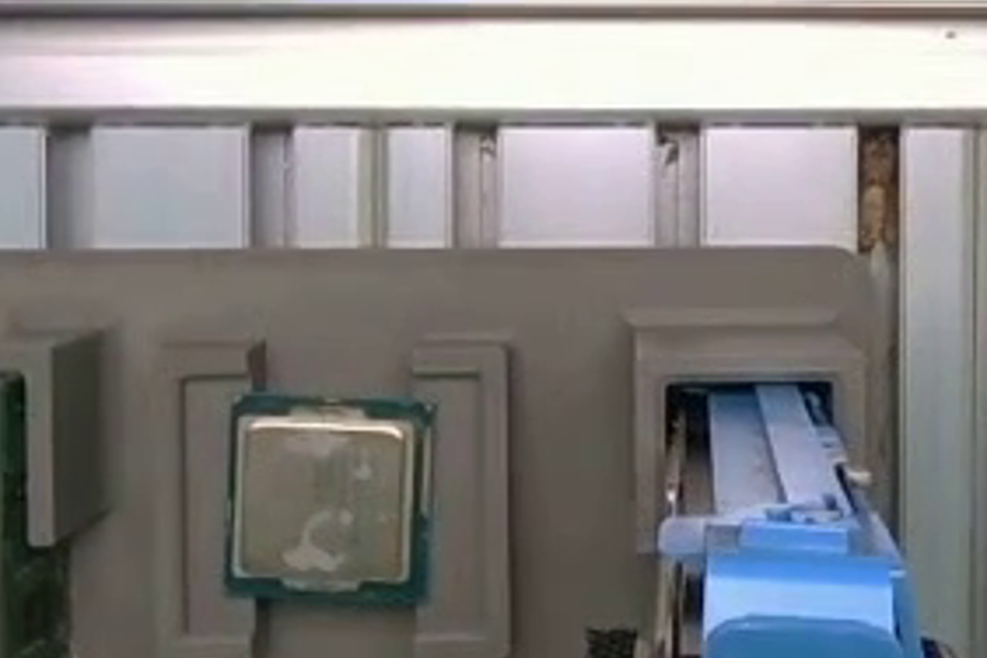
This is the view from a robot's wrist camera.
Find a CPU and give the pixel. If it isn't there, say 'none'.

x=327, y=498

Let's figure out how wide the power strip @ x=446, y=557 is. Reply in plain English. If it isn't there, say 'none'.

none

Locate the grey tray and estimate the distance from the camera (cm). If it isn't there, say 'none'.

x=278, y=295, 26.2cm

